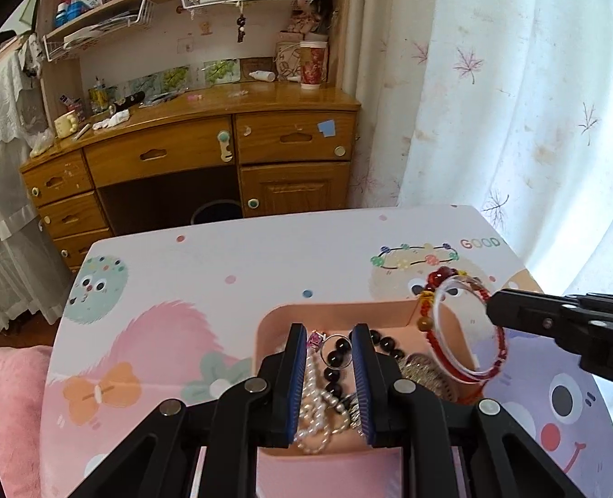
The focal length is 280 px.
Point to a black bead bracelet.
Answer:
(388,343)

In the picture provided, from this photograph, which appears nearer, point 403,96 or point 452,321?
point 452,321

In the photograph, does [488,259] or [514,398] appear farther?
[488,259]

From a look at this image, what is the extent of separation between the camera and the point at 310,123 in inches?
28.20

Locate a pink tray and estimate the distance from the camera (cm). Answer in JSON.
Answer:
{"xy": [354, 310], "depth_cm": 24.2}

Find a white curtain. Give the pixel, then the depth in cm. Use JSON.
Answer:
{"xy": [531, 91], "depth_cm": 24.8}

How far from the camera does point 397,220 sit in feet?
1.329

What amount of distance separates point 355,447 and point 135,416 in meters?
0.199

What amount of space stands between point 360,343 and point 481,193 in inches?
18.02

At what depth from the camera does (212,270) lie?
0.324 m

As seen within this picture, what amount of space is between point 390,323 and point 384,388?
0.196 m

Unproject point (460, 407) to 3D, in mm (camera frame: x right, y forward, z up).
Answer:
(46, 65, -47)

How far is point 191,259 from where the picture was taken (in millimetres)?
337

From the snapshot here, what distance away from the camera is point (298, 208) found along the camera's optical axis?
900 millimetres

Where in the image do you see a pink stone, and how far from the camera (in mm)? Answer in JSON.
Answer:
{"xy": [315, 339], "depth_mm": 255}

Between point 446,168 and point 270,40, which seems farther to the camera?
point 270,40

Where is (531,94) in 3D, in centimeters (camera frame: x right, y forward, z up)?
(30.7, 24.9, 22.3)

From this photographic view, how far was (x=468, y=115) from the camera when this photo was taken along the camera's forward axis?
387 millimetres

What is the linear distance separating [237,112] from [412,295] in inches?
24.77

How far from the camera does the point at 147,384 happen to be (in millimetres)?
215

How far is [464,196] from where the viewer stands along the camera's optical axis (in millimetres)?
465
